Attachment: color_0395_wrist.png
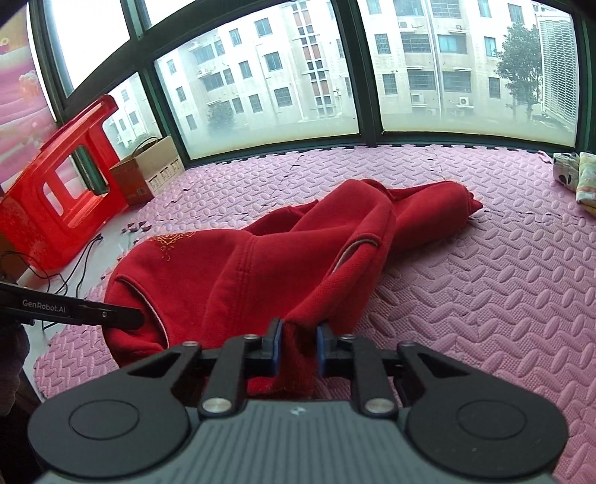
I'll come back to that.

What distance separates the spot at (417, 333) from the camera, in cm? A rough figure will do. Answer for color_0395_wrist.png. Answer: ~22 cm
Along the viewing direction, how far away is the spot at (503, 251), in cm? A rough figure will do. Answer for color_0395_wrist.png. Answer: ~26 cm
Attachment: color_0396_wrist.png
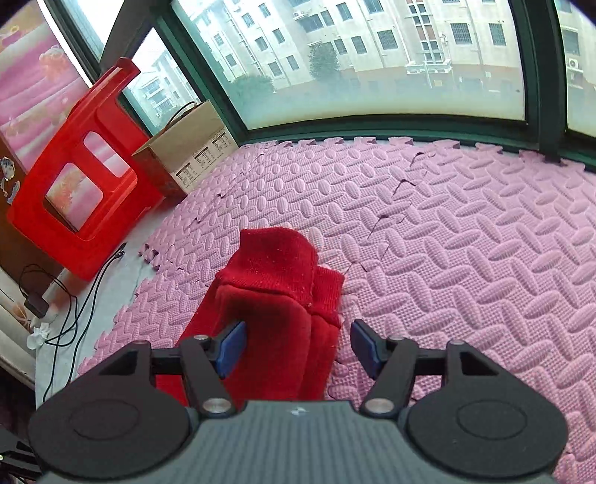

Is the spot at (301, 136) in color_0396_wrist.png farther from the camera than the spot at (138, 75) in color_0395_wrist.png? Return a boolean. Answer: false
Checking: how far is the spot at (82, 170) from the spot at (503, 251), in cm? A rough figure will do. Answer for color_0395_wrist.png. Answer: ~152 cm
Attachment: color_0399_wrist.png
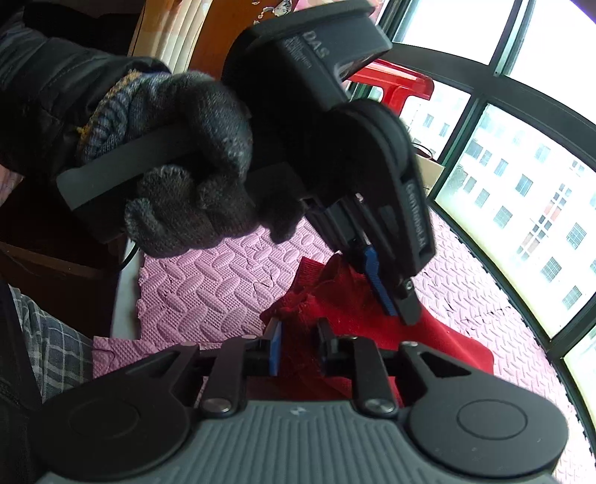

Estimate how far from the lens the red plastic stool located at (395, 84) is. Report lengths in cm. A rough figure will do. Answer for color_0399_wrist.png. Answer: ~65 cm
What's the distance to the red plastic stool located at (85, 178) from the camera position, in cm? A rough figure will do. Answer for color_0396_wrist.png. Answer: ~75 cm
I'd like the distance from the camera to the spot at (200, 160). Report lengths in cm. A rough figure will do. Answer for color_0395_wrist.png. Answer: ~83 cm
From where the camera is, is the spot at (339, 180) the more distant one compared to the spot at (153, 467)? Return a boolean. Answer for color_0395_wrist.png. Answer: true
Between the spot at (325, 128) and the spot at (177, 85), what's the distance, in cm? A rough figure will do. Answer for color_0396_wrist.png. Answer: ~46 cm
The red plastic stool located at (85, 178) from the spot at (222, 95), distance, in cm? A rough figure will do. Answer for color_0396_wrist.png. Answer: ~64 cm
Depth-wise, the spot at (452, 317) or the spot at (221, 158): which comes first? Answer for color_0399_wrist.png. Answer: the spot at (221, 158)
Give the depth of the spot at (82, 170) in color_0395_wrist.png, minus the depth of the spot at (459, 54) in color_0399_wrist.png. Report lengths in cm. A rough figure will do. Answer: 33 cm
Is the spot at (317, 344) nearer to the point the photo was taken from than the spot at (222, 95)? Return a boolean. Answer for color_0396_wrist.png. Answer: true
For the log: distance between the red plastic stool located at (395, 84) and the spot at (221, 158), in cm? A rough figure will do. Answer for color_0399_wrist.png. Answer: ~78 cm
